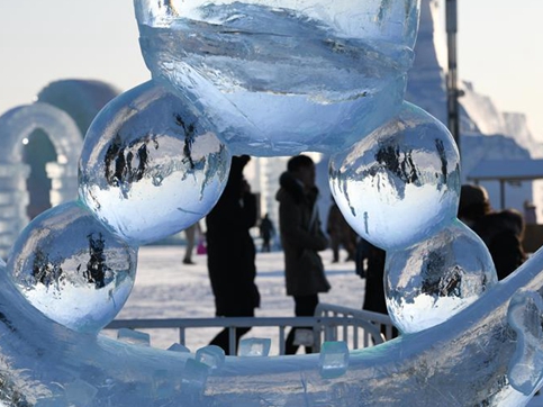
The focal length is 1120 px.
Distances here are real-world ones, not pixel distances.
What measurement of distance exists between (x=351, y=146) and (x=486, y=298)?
217 millimetres

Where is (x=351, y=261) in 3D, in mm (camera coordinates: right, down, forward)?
(1269, 921, 17907)

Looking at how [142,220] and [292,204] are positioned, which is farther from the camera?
[292,204]

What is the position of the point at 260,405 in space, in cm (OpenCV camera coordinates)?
(-1, 20, 113)

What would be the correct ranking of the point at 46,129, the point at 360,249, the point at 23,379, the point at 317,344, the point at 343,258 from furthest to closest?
1. the point at 46,129
2. the point at 343,258
3. the point at 360,249
4. the point at 317,344
5. the point at 23,379

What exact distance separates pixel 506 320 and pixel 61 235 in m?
0.47

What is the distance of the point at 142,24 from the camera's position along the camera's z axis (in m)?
1.18

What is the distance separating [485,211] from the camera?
180 inches

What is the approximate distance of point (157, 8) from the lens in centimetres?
115

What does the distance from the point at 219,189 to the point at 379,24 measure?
0.24 m

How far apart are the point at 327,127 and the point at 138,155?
202 mm

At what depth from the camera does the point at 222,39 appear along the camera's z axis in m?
1.13

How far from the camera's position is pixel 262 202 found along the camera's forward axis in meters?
34.1

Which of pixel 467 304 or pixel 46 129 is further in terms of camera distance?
pixel 46 129

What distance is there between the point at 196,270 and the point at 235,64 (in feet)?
51.0

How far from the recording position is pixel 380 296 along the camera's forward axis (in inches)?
185

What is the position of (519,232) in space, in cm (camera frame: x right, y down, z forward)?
(105, 12, 479)

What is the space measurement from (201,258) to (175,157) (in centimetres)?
2049

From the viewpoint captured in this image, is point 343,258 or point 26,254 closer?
point 26,254

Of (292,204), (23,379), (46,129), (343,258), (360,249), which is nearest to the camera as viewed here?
(23,379)

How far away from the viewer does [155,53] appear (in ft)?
3.84

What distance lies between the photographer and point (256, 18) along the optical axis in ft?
3.68

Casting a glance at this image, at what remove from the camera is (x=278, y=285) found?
1276cm
